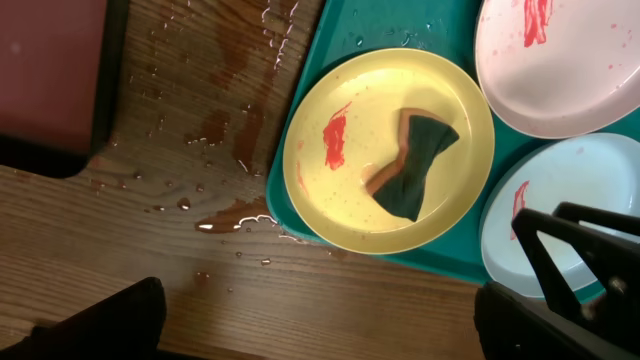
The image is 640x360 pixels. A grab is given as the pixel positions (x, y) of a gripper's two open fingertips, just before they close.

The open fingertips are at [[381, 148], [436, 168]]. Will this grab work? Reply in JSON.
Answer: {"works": true}

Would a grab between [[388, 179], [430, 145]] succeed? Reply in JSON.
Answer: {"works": false, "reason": "too_narrow"}

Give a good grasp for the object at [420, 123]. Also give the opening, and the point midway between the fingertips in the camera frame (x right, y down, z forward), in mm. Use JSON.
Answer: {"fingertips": [[387, 155], [431, 172]], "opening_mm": 46, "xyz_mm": [80, -15, 293]}

